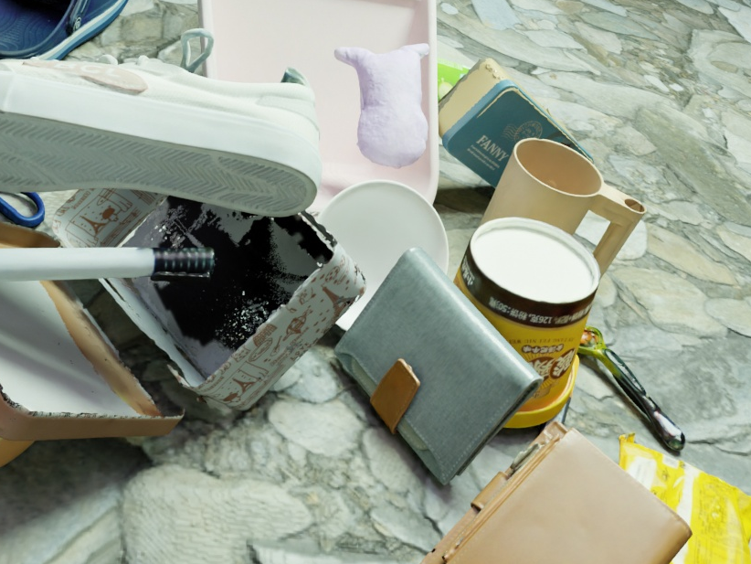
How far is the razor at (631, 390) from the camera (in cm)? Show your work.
Opposite edges: (582, 336), (684, 445)
True size parallel to the image plane ≈ 12.1 cm
Apparent size = sqrt((684 - 582)^2 + (445 - 336)^2) = 149 px
Focal length ≈ 840 px
Depth = focal length * true size / apparent size = 840 * 12.1 / 149 = 68.2 cm
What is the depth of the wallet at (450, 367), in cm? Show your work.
Opposite edges: (372, 296), (498, 431)
True size parallel to the image plane ≈ 12.5 cm
Apparent size = sqrt((498 - 372)^2 + (431 - 296)^2) = 185 px
Depth = focal length * true size / apparent size = 840 * 12.5 / 185 = 56.8 cm
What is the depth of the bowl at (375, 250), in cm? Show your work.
Opposite edges: (336, 323), (448, 260)
True size parallel to the image plane ≈ 10.1 cm
Apparent size = sqrt((448 - 336)^2 + (323 - 260)^2) = 129 px
Depth = focal length * true size / apparent size = 840 * 10.1 / 129 = 65.8 cm
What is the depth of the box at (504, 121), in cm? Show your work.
Opposite edges: (484, 58), (590, 160)
True size parallel to the image plane ≈ 14.0 cm
Apparent size = sqrt((590 - 484)^2 + (160 - 58)^2) = 147 px
Depth = focal length * true size / apparent size = 840 * 14.0 / 147 = 80.0 cm
